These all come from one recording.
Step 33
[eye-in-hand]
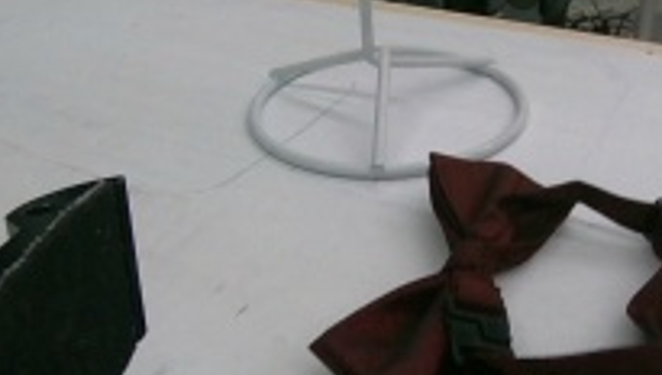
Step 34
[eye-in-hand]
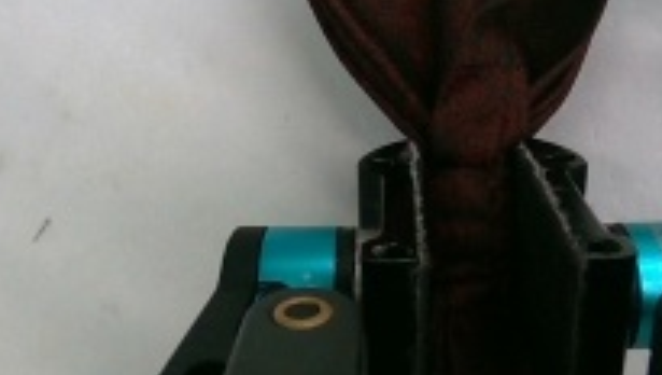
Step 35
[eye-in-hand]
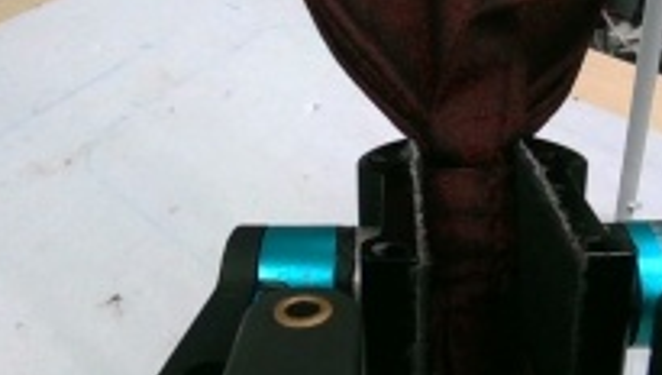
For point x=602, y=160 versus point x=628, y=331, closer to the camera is point x=628, y=331.
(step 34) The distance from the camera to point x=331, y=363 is 6.3 cm.
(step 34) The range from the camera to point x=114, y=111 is 12.9 cm.
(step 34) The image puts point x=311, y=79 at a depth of 12.3 cm.
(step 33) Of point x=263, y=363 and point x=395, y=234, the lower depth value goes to point x=263, y=363.
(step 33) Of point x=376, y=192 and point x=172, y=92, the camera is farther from point x=172, y=92.
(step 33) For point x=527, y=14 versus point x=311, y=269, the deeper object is point x=527, y=14.
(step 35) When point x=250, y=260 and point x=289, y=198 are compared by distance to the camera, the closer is point x=250, y=260.
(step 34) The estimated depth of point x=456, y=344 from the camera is 9.0 cm.
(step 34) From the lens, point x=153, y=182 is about 12.6 cm away.
